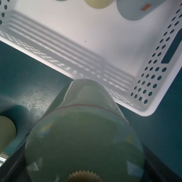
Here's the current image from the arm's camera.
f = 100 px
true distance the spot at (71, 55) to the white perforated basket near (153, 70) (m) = 0.174
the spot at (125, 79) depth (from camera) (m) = 0.260
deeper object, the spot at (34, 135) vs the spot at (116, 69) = spot at (116, 69)
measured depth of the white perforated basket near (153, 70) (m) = 0.223
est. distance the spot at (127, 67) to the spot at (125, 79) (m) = 0.025
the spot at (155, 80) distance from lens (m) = 0.208
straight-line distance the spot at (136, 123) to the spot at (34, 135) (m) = 0.277
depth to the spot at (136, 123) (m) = 0.287
